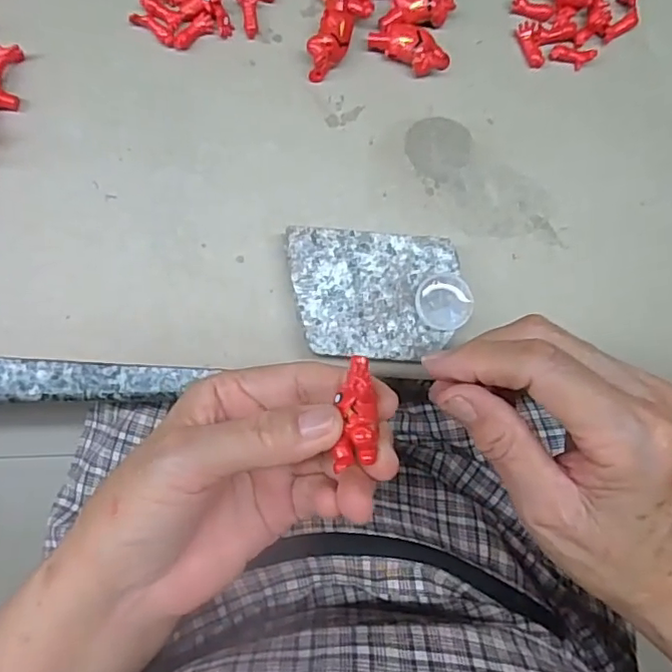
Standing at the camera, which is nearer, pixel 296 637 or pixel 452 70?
pixel 296 637

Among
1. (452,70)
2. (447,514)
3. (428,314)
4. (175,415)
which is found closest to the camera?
(175,415)

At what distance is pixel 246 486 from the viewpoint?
23.8 cm

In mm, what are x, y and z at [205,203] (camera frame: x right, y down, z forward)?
(-65, -66, 283)

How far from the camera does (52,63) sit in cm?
28.2

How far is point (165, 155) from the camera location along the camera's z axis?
28.3 cm

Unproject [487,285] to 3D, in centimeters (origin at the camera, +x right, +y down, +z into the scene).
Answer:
(7.8, -2.6, 29.0)

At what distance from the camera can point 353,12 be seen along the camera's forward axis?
0.284 metres

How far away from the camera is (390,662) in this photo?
0.216 metres

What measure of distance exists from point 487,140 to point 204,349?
0.182 metres

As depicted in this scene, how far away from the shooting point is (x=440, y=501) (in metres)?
0.346

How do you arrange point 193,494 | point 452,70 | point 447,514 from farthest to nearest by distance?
point 447,514, point 452,70, point 193,494

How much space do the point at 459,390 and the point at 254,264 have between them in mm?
131

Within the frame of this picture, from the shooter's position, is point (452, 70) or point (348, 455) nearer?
point (348, 455)

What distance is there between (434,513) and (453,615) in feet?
0.191

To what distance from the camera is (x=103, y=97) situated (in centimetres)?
28.0

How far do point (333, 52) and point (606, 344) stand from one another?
0.206 meters

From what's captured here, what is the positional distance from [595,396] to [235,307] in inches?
6.69

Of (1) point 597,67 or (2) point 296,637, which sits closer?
(2) point 296,637

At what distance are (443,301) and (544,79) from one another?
13.9 cm

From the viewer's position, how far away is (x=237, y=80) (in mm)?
290

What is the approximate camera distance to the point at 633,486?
18.4 cm

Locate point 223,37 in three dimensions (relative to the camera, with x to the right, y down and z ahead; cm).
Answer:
(-5.8, -15.2, 28.9)
